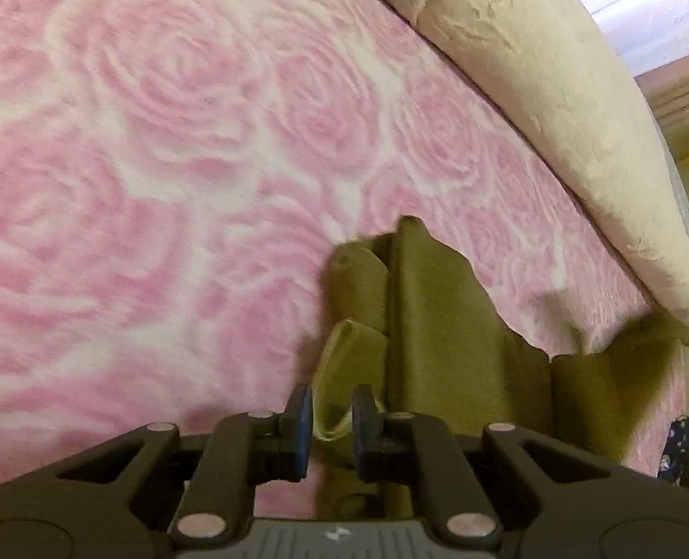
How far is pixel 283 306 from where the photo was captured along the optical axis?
0.750ft

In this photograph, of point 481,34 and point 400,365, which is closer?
point 400,365

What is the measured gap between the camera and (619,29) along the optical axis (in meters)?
1.338

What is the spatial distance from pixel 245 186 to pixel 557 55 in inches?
17.16

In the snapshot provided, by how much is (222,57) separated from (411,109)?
0.182 m

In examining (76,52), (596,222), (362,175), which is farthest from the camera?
(596,222)

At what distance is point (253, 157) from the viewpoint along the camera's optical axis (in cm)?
24.2

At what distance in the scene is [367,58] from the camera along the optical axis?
0.350 m

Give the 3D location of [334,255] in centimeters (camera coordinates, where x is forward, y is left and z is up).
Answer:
(26.0, 0.6, 1.4)

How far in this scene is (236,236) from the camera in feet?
0.726

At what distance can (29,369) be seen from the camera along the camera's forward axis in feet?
0.458

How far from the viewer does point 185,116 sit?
219mm

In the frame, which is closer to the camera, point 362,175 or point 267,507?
point 267,507

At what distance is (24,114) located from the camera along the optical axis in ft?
0.522

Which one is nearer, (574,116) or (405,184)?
(405,184)

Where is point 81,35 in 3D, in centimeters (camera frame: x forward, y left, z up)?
(18.6, 13.7, 12.9)

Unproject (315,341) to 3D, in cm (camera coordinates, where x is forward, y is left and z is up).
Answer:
(23.5, 1.5, -3.2)

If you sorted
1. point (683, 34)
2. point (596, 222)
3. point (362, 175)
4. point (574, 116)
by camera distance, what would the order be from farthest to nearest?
1. point (683, 34)
2. point (596, 222)
3. point (574, 116)
4. point (362, 175)

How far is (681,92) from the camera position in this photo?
1439 millimetres

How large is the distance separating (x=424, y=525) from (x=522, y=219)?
445 mm

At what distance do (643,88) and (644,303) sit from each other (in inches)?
51.06

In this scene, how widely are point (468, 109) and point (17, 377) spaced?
451mm

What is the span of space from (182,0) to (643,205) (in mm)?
697
